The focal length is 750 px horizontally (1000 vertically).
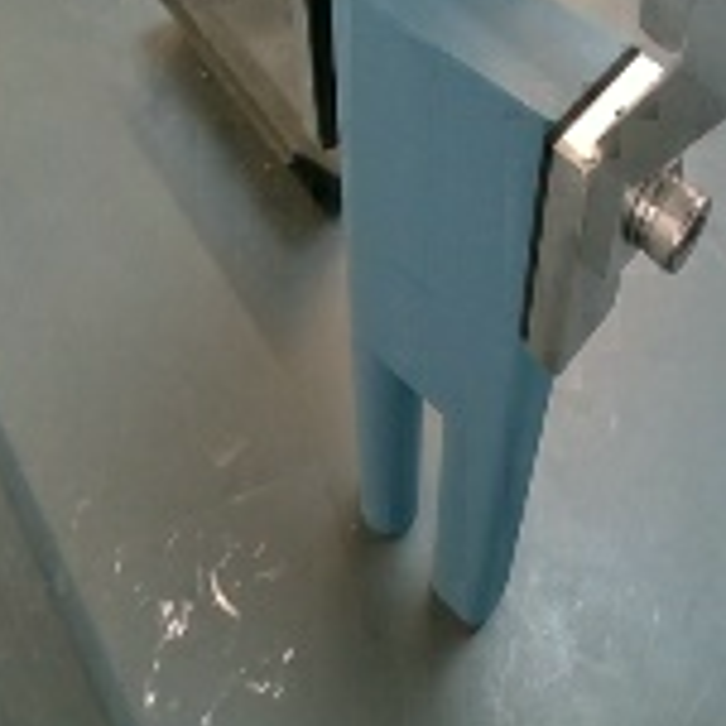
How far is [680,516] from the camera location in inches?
9.62

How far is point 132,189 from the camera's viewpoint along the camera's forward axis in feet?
1.02

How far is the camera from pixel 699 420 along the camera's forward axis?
0.26 meters

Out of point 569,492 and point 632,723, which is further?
point 569,492

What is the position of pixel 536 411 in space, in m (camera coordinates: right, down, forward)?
(0.036, 0.008, 0.156)

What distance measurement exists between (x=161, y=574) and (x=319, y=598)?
0.167 ft

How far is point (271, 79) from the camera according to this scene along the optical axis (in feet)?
1.07

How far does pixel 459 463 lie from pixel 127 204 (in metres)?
0.19

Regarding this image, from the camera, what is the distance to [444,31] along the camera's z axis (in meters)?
0.12

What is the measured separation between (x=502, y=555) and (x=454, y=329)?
72 millimetres

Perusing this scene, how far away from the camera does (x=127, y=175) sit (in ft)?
1.04

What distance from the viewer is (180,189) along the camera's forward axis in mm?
311

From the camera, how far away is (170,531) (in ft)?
0.82

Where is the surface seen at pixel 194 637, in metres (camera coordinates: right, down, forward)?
(-0.051, 0.063, 0.235)

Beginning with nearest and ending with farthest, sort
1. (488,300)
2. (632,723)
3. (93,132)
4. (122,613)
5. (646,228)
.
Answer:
(646,228) → (488,300) → (632,723) → (122,613) → (93,132)

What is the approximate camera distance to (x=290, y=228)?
30.1 cm

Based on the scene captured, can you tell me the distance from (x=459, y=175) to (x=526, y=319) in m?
0.02

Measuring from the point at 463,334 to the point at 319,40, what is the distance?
5.0 centimetres

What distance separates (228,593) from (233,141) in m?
0.15

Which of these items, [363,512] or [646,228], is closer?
[646,228]

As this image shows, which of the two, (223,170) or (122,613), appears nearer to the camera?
(122,613)

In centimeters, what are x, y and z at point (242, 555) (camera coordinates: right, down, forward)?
(-3.8, 4.6, 24.5)

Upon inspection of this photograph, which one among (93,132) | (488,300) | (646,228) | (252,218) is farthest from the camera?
(93,132)
